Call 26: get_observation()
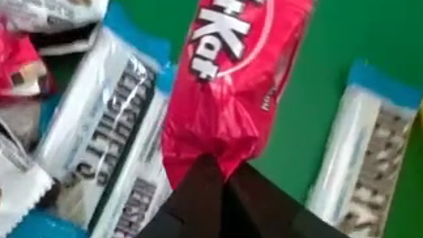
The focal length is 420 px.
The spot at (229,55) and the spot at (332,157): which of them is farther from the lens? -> spot at (332,157)
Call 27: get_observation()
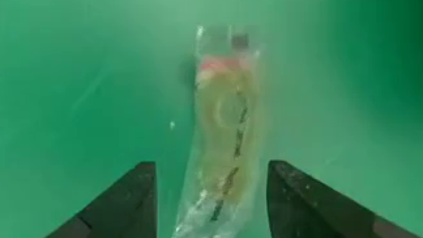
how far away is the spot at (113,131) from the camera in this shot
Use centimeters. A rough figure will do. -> 15
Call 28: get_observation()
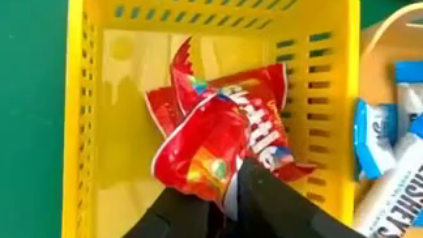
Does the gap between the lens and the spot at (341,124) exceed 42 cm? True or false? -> False
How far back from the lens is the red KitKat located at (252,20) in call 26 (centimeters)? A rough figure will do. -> 10
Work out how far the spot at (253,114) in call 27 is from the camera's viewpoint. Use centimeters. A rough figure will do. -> 16
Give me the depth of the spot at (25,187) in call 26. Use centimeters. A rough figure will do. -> 13
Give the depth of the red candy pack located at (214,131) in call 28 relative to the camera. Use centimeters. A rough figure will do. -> 10
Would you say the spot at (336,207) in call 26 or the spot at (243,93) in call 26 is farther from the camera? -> spot at (336,207) in call 26
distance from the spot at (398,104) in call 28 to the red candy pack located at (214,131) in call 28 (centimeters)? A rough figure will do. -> 18
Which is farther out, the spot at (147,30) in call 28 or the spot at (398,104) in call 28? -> spot at (398,104) in call 28
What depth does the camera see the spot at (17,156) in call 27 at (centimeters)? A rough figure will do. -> 14
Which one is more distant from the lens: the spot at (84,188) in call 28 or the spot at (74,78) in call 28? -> spot at (84,188) in call 28
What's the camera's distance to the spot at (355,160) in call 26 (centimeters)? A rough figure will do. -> 17
